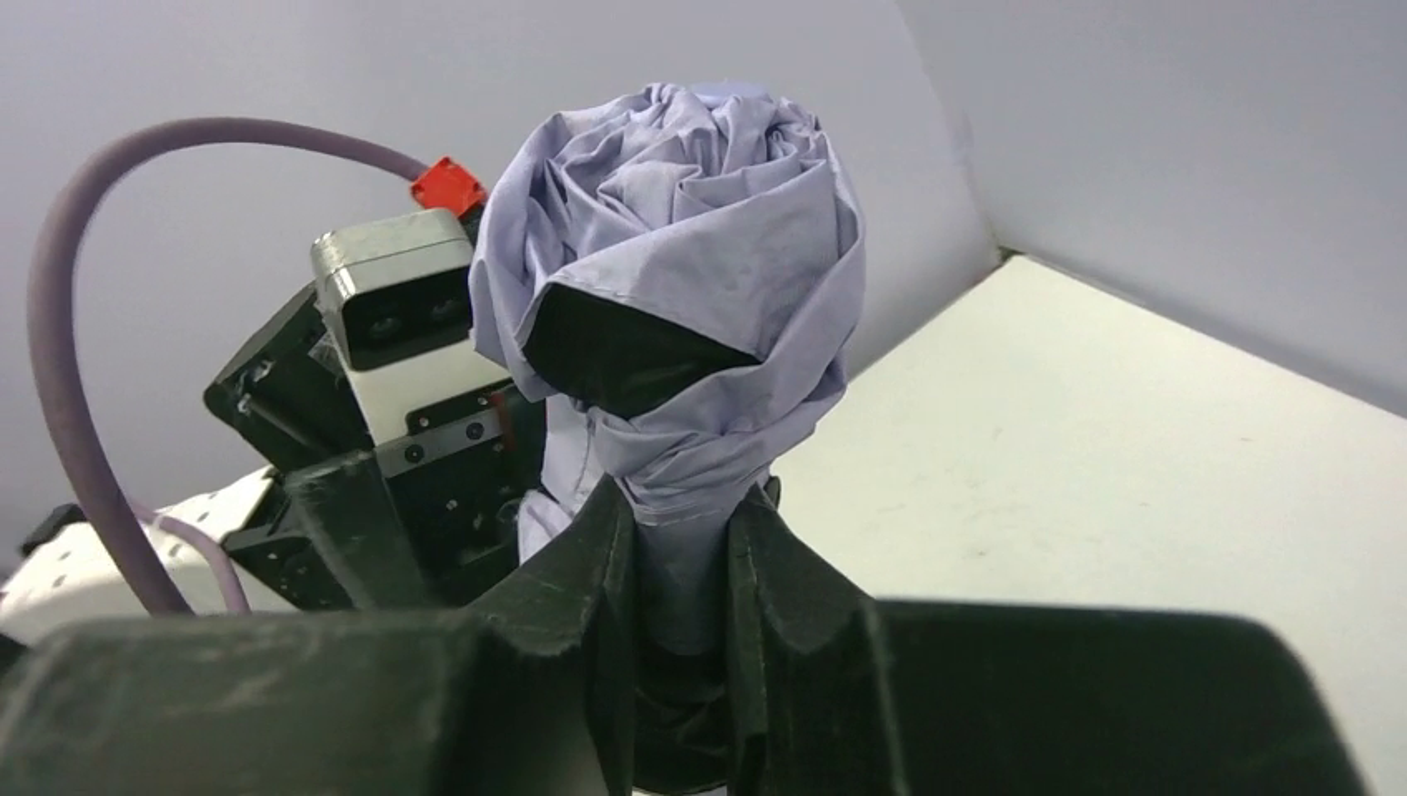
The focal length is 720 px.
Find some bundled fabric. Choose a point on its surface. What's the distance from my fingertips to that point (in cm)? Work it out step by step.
Where the fingertips would meet: pixel (683, 485), depth ≈ 14.9 cm
Bundled fabric: pixel (676, 208), depth ≈ 10.3 cm
Forward = object depth − fingertip depth = 10.3 − 14.9 = -4.6 cm
Right of the fingertips ≈ 0.0 cm
Down from the fingertips ≈ -4.5 cm
Distance = √(forward² + right² + down²) = √((-4.6)² + 0.0² + (-4.5)²) = 6.4 cm
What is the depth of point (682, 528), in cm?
11.4
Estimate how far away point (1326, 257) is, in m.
0.50
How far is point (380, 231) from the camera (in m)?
0.20
